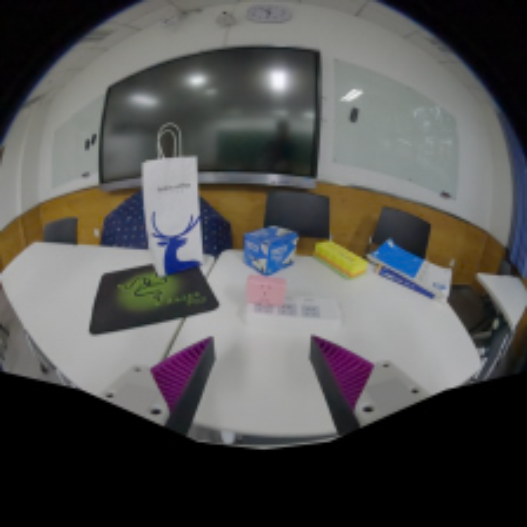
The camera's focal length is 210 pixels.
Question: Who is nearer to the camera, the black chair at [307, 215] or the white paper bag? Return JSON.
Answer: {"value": "white paper bag"}

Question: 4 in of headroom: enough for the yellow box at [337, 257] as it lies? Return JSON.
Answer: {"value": true}

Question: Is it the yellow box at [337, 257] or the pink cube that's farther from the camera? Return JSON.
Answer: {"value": "yellow box"}

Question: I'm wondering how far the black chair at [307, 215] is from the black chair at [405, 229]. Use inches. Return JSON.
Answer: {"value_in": 29.0}

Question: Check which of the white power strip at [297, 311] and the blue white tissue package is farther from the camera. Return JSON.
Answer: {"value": "blue white tissue package"}

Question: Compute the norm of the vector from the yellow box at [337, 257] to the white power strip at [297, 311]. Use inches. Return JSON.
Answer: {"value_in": 10.2}

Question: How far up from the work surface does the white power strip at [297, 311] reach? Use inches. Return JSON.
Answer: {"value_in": 1.2}

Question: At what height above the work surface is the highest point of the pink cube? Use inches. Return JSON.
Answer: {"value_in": 3.4}

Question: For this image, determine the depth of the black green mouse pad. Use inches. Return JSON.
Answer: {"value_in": 15.4}

